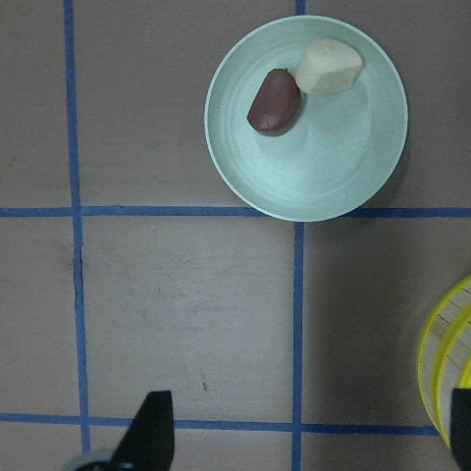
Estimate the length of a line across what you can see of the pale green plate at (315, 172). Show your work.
Real size ~ 19.9 cm
Edges: (205, 118), (406, 118)
Apparent size = 406 - 205 = 201 px
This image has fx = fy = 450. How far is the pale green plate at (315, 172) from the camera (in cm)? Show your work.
Depth = focal length * real size / apparent size = 450 * 19.9 / 201 = 44.6 cm
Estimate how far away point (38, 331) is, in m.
0.508
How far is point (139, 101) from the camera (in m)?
0.478
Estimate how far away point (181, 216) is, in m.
0.488
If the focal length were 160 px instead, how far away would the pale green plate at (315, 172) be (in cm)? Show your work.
Depth = focal length * real size / apparent size = 160 * 19.9 / 201 = 15.8 cm
